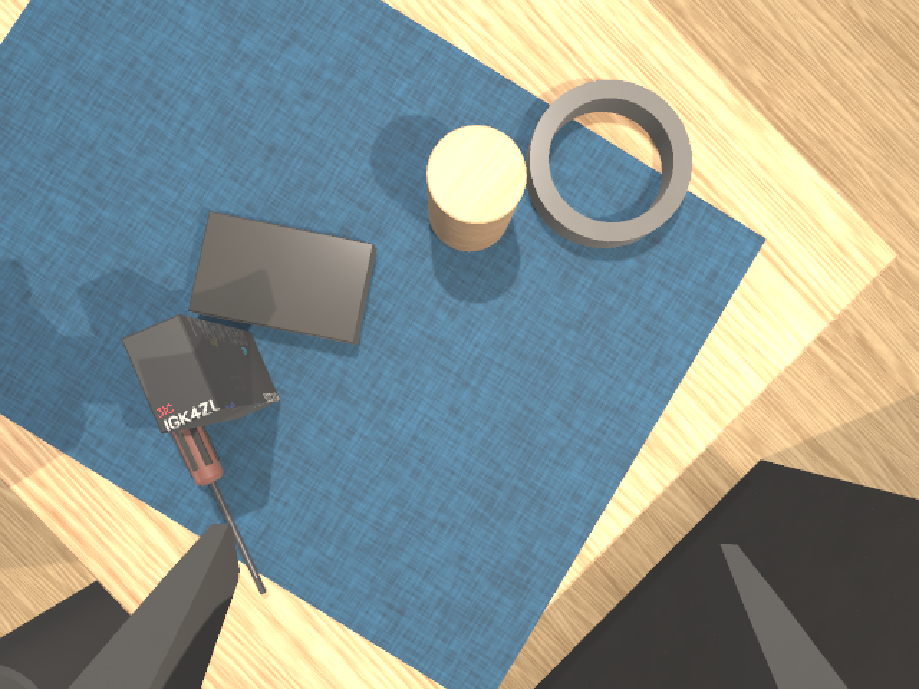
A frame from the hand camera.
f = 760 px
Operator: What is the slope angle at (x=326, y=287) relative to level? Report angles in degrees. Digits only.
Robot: 0
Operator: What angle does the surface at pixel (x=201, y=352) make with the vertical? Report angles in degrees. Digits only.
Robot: 1
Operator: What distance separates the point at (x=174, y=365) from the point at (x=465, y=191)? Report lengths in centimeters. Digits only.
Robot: 16.6
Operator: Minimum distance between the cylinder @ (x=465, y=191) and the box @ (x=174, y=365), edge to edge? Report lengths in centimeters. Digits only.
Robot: 12.9
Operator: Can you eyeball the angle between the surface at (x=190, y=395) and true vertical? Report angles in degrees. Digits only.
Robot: 90
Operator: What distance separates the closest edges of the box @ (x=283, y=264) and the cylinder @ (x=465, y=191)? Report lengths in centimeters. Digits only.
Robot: 3.7
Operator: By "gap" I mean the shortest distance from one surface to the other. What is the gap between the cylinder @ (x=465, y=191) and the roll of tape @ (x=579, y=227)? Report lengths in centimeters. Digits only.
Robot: 1.3
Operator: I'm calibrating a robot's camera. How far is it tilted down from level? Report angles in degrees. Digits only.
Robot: 87
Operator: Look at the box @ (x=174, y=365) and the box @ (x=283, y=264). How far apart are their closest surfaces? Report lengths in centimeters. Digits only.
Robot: 0.5
